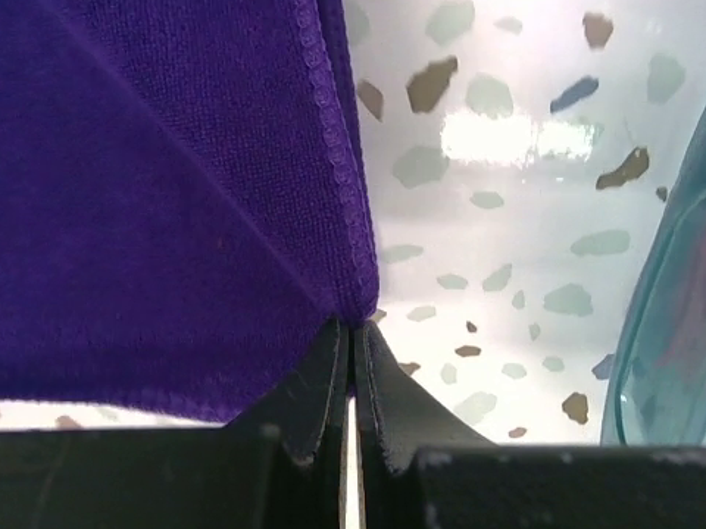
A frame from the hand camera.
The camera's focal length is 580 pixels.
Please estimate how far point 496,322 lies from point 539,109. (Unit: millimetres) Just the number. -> 86
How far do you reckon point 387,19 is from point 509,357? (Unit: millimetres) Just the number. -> 142
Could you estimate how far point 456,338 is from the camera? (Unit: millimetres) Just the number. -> 237
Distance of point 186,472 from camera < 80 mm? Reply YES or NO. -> YES
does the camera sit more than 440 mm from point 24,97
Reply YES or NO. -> NO
